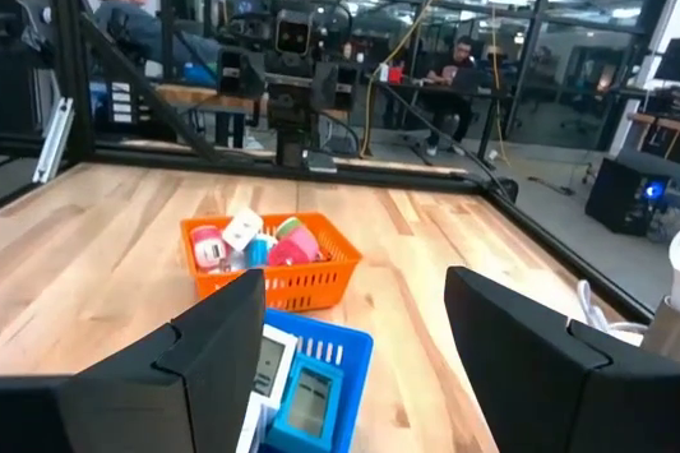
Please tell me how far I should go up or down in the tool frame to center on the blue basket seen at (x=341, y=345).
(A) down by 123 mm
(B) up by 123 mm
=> (A) down by 123 mm
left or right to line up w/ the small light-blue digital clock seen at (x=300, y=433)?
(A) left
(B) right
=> (A) left
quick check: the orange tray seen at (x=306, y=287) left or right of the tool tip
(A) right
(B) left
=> (B) left
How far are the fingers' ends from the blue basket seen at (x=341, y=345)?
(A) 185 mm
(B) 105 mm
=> (A) 185 mm
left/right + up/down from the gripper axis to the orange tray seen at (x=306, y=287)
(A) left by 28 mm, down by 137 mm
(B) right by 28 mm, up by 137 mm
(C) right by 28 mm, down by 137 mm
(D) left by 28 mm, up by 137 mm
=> (A) left by 28 mm, down by 137 mm
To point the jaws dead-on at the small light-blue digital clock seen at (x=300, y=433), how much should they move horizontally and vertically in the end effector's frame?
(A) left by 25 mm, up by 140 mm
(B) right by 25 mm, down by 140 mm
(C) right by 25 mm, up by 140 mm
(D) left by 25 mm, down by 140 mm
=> (D) left by 25 mm, down by 140 mm
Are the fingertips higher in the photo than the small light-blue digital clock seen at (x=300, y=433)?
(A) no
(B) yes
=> (B) yes
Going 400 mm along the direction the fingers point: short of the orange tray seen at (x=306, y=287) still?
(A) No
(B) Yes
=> (A) No
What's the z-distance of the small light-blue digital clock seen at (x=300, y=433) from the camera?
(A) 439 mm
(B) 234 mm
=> (B) 234 mm
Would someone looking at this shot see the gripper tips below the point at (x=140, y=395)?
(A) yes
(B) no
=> (B) no
